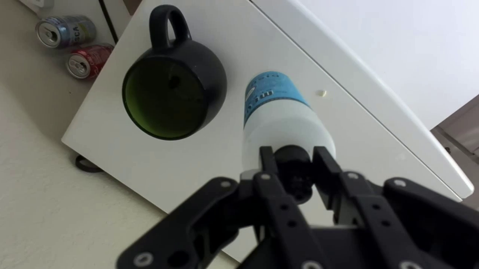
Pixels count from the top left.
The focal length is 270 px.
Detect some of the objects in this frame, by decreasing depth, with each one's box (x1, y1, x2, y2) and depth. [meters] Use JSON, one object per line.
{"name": "red soda can", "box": [66, 43, 114, 79], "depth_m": 0.572}
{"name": "silver soda can", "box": [36, 15, 96, 49], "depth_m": 0.555}
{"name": "black ring", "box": [75, 155, 104, 173], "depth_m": 0.453}
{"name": "black mug", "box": [122, 5, 227, 140], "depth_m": 0.363}

